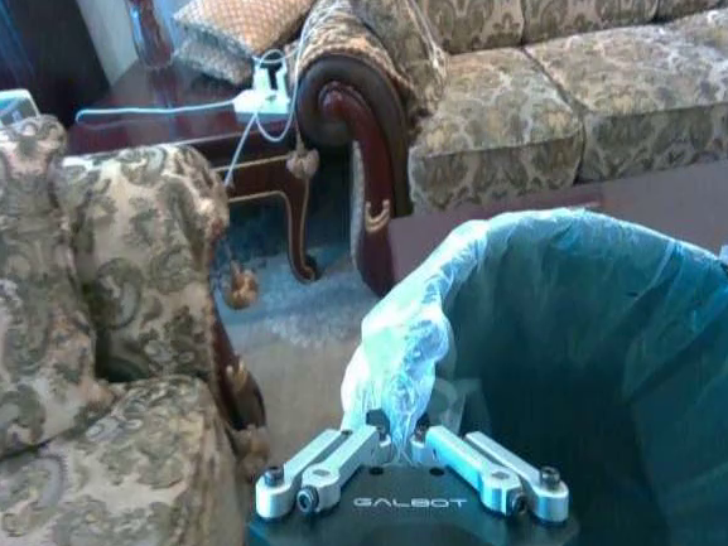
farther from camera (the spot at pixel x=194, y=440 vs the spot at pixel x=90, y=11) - The spot at pixel x=90, y=11
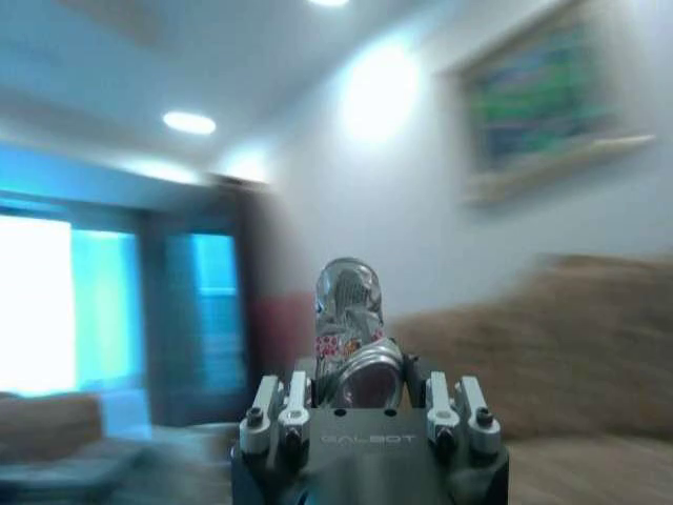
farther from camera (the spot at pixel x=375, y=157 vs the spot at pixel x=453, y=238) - The spot at pixel x=375, y=157
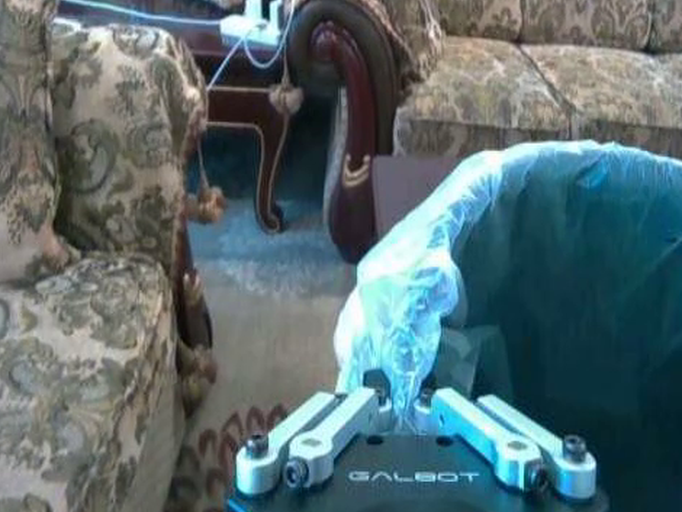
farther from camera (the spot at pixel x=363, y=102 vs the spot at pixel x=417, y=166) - The spot at pixel x=363, y=102
